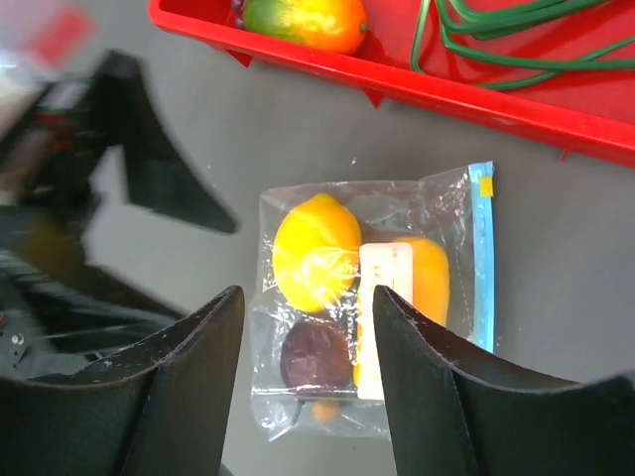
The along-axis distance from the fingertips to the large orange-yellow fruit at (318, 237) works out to 4.0 inches.
